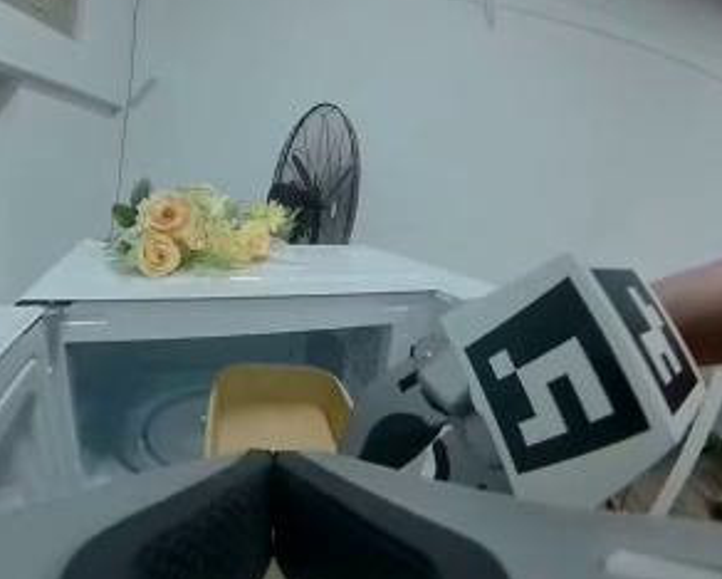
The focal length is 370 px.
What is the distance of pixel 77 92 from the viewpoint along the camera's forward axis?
1127 mm

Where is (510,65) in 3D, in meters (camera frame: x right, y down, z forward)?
(0.804, -1.110, 1.732)

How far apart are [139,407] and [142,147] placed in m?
1.65

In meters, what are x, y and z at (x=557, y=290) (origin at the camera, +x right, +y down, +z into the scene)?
(0.065, 0.001, 0.123)

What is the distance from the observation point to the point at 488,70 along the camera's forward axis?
1.72 metres

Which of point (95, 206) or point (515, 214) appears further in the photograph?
point (515, 214)

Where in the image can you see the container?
[275, 409]

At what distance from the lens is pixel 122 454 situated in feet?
1.09

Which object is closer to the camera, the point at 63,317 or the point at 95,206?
the point at 63,317

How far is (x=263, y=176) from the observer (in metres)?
1.70

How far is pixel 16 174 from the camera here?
920 millimetres

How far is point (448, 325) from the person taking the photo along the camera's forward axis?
159mm

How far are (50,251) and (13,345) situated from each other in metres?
1.51

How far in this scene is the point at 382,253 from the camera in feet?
1.88

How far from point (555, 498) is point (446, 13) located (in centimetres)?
211.9

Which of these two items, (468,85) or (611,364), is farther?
(468,85)

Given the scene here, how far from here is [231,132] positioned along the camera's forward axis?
1632 millimetres

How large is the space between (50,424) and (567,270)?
0.29 m
